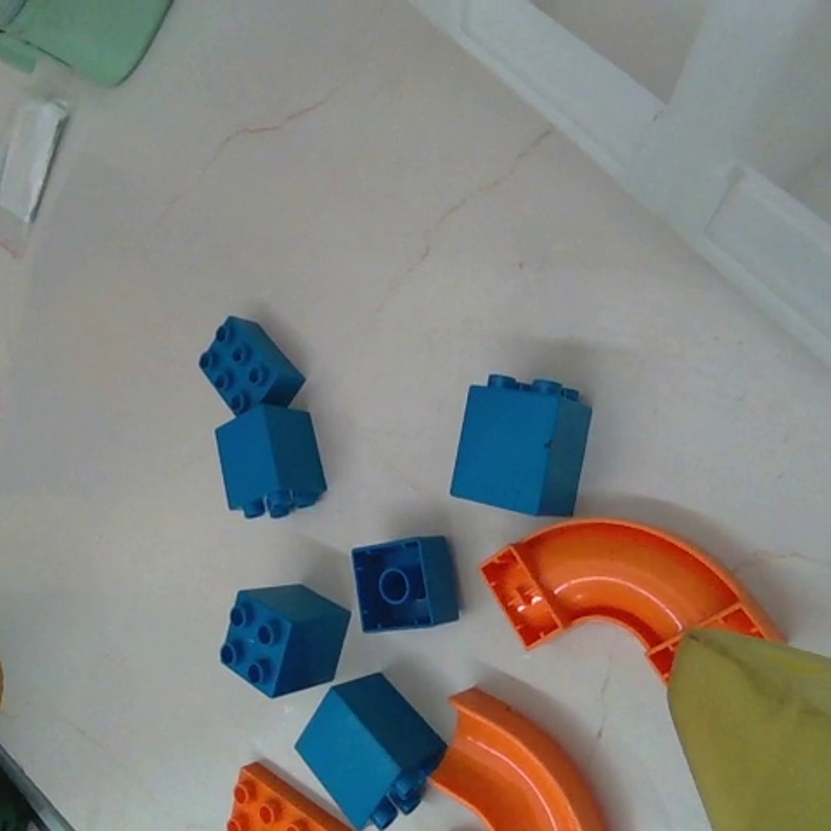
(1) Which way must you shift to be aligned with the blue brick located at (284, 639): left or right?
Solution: Left.
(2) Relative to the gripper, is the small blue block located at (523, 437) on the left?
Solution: No.
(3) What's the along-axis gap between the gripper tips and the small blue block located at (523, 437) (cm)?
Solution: 12.1 cm.
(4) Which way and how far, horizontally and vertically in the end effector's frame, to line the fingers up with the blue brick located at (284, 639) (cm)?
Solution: 1.8 cm to the left / 12.1 cm down.
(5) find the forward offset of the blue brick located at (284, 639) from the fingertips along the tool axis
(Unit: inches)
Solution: 4.9 in.
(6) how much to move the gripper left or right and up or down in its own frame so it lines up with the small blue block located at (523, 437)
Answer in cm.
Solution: 6.0 cm to the right / 3.1 cm down.
